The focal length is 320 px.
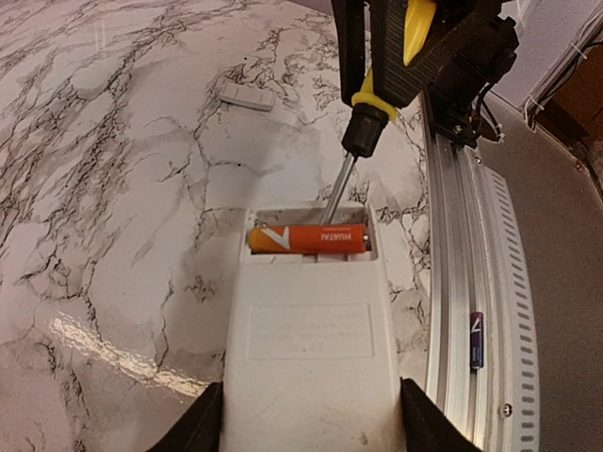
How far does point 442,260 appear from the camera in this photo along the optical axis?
0.777 ft

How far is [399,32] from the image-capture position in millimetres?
97

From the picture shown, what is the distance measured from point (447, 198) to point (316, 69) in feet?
0.687

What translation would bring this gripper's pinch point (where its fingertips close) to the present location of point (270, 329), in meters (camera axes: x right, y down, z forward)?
(-0.012, -0.024, 0.001)

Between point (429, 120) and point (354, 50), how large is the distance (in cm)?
27.1

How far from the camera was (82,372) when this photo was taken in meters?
0.122

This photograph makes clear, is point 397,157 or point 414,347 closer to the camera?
point 414,347

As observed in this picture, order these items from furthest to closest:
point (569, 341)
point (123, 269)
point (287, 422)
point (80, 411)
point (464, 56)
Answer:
1. point (464, 56)
2. point (569, 341)
3. point (123, 269)
4. point (80, 411)
5. point (287, 422)

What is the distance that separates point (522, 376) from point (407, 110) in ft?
1.018

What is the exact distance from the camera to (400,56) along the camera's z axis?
10.2cm

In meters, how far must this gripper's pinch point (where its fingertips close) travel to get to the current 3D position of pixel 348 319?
0.029

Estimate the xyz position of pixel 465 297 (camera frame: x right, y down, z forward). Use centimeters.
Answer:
(12.3, 5.0, 22.4)

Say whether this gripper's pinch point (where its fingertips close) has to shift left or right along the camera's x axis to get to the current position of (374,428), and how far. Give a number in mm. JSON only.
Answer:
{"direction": "right", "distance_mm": 17}

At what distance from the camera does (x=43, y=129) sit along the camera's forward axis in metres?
0.185

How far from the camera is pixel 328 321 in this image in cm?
9.5

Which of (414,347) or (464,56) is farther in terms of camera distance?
(464,56)

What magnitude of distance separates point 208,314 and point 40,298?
100 millimetres

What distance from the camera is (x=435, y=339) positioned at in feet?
0.644

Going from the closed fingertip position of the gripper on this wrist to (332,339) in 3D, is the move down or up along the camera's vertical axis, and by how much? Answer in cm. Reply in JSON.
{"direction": "up", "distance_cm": 2.1}

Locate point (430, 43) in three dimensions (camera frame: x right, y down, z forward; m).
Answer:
(0.049, -0.075, 0.105)

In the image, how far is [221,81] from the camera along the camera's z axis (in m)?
0.275

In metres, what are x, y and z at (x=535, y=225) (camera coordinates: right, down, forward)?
(0.275, -0.009, 0.317)

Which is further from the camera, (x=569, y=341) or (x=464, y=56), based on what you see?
(x=464, y=56)

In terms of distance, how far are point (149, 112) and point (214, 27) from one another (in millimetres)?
197

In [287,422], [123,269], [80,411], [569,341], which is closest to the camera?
[287,422]

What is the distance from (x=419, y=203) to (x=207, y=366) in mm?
210

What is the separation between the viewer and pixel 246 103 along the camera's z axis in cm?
25.9
